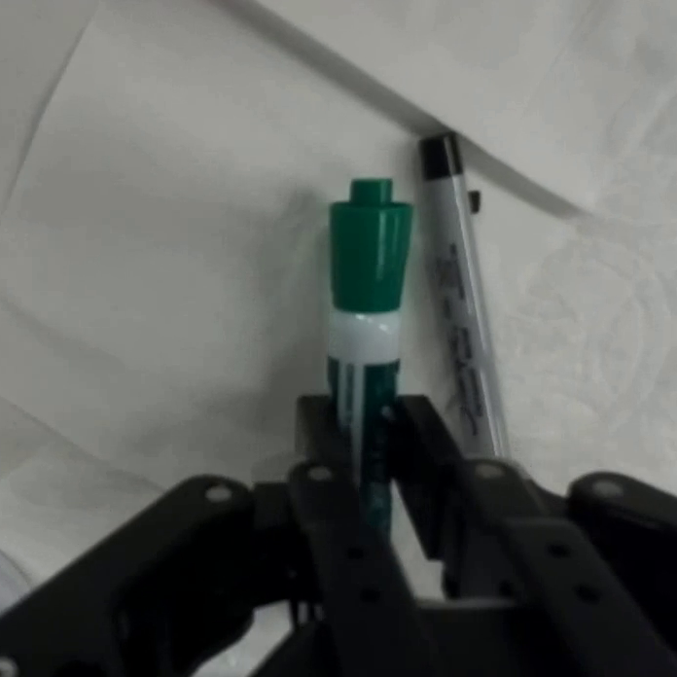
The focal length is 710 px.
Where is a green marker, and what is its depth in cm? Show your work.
Pixel: (371, 220)
Edges: (328, 351), (398, 356)
Span in the image = √((398 - 328)² + (356 - 351)²) = 70 px
Real span ≈ 1.6 cm
Depth = focal length · real span / span in the image = 710 · 1.6 / 70 = 16.2 cm
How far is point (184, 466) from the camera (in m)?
0.199
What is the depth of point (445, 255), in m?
0.174
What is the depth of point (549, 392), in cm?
18.7
